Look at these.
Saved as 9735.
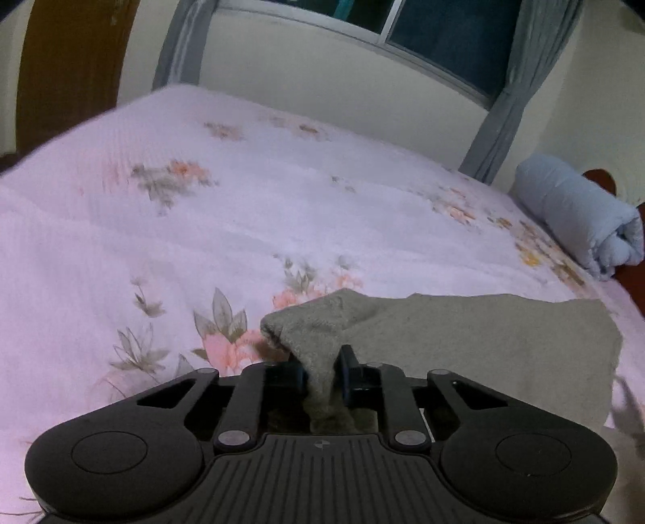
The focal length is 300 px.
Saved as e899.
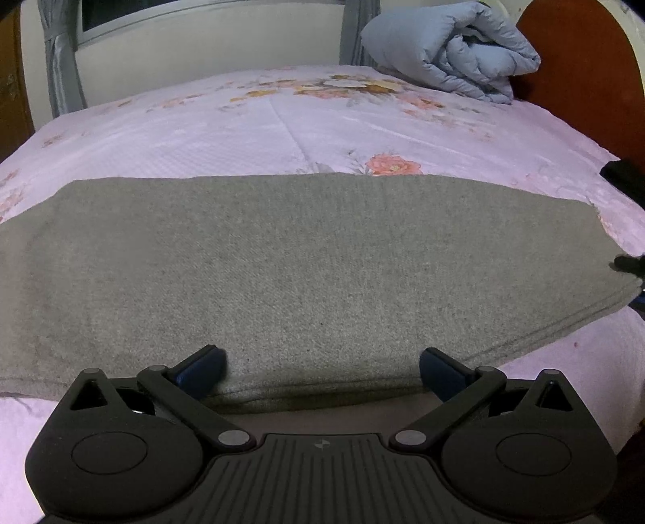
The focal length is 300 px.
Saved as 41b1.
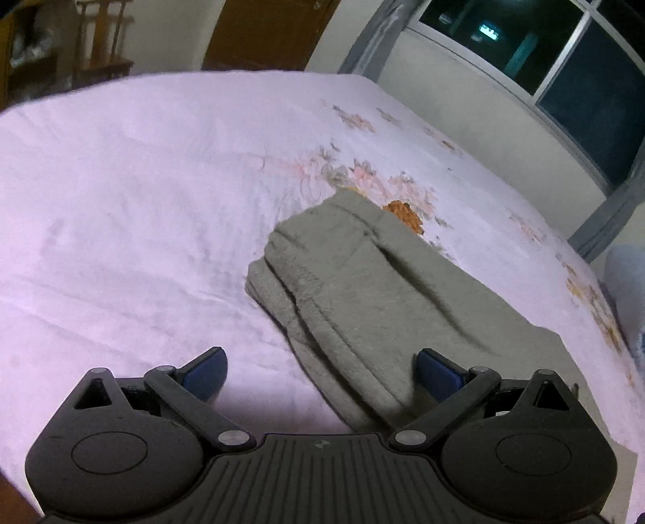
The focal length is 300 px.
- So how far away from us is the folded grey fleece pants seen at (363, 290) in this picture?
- 168 mm
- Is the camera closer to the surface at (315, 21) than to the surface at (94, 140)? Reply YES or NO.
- NO
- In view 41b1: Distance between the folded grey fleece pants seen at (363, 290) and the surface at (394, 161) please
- 369 mm
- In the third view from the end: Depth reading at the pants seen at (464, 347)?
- 217 mm
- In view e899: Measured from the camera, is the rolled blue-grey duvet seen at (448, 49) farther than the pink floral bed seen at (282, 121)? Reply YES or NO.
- YES
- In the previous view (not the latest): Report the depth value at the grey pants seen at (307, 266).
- 181 mm
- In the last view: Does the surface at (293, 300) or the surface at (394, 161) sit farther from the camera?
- the surface at (394, 161)
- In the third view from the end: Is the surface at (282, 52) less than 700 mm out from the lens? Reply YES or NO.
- NO
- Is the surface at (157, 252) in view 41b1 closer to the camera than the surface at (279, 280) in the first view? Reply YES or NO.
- YES
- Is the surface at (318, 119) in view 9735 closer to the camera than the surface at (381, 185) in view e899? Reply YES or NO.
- NO
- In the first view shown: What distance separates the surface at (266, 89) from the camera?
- 1173 mm
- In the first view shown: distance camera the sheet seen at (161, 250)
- 209 mm
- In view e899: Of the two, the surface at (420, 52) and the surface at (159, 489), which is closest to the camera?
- the surface at (159, 489)
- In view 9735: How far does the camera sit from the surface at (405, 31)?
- 1111 mm
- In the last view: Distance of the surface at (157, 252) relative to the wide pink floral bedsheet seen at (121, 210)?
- 47 mm
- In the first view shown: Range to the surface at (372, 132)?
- 1385 mm
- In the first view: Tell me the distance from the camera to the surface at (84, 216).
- 197 mm
